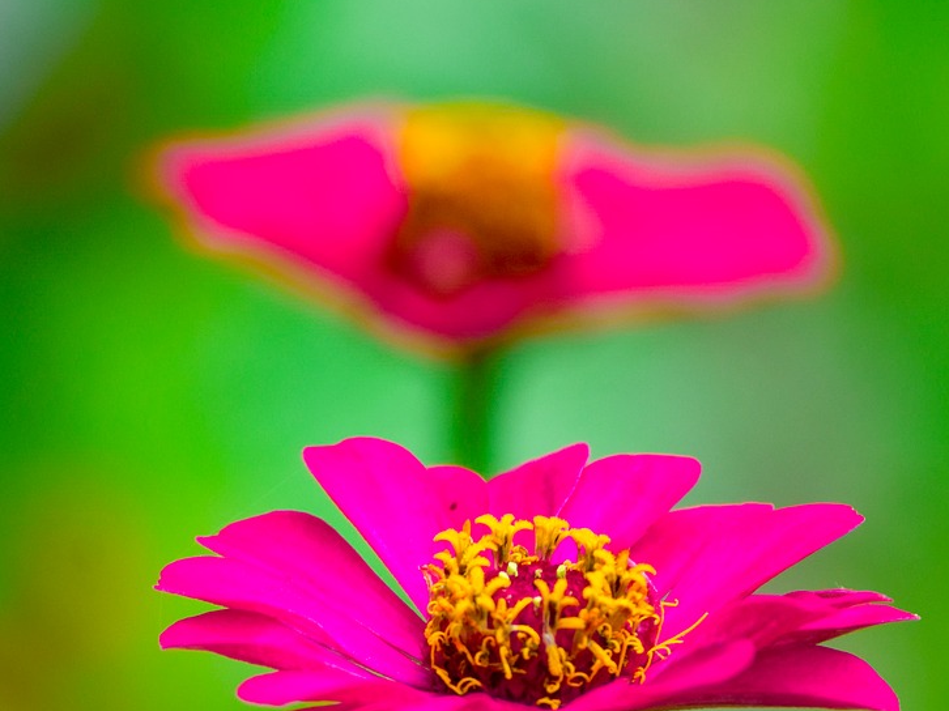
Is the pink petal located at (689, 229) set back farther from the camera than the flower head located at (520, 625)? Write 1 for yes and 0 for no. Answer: 1
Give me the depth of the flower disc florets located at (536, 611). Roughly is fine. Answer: 17 cm
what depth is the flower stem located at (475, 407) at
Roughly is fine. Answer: 24 cm
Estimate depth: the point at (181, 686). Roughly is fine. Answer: 34 cm
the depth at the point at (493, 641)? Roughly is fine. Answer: 17 cm
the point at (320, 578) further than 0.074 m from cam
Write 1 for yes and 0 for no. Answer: 1
